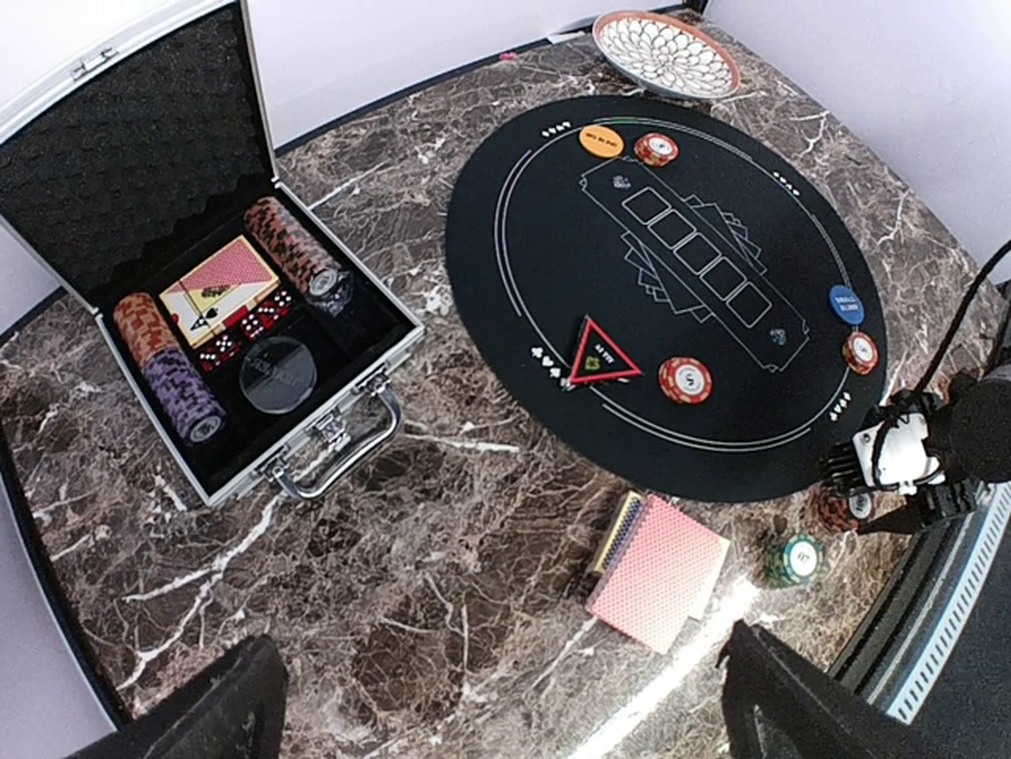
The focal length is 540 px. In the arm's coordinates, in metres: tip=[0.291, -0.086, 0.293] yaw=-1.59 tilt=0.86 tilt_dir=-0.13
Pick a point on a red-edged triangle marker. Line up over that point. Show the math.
Red-edged triangle marker: pixel (602, 362)
Where the gripper would land: (454, 630)
Offset right in the image ≈ 0.116 m
Offset up in the image ≈ 0.200 m
Image right, in the arm's axes = (cos(yaw), sin(yaw)) = (cos(-1.59), sin(-1.59)) = (-0.019, -1.000)
Image up, in the arm's axes = (-sin(yaw), cos(yaw)) = (1.000, -0.019)
Move = offset right × image right + offset up × image up = 0.116 × (-0.019, -1.000) + 0.200 × (1.000, -0.019) = (0.198, -0.120) m
Target = tip + move = (0.291, -0.086) + (0.198, -0.120) = (0.489, -0.206) m
Length of the move = √(0.198² + (-0.120)²) = 0.232 m
Lined up to begin with (within 0.02 m)? 0.232 ≥ 0.02, so no
